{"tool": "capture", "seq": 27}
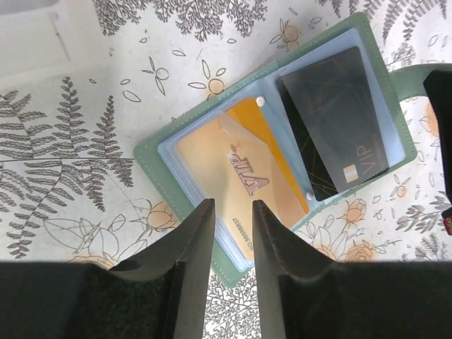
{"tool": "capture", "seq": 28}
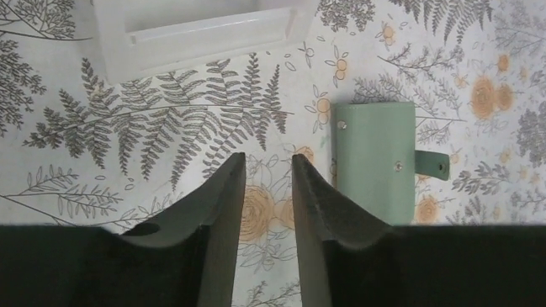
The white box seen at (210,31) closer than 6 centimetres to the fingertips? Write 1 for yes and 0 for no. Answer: 0
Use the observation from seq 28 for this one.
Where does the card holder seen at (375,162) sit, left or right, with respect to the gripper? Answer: right
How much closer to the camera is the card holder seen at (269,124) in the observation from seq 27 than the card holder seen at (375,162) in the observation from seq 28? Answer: 9.5 centimetres
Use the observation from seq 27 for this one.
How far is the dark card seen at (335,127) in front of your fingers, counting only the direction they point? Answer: 6.0 centimetres
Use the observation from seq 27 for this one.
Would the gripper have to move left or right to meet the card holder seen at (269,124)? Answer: right
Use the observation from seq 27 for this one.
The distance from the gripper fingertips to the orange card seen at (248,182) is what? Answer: 4.2 centimetres
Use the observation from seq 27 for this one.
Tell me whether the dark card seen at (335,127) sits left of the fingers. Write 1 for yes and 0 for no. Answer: 0
